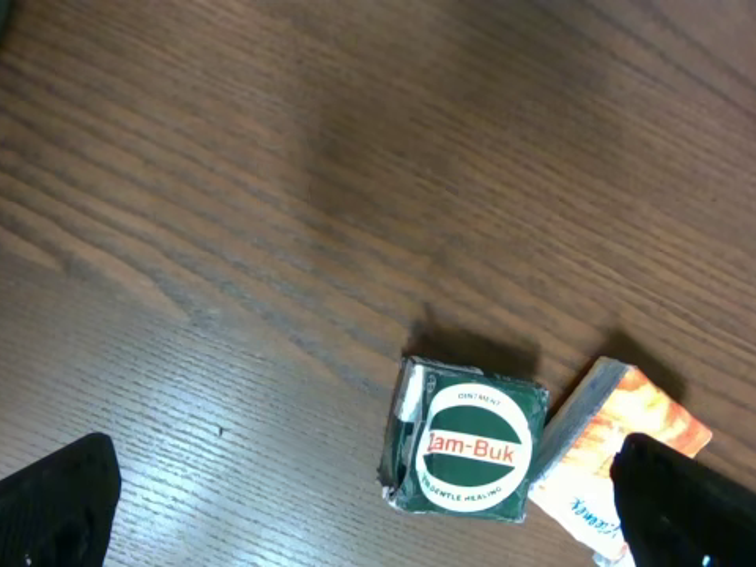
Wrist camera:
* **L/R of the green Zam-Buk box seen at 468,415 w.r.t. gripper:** Right.
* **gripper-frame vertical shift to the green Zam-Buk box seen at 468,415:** Down 71 millimeters.
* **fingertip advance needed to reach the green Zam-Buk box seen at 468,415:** 98 millimeters.
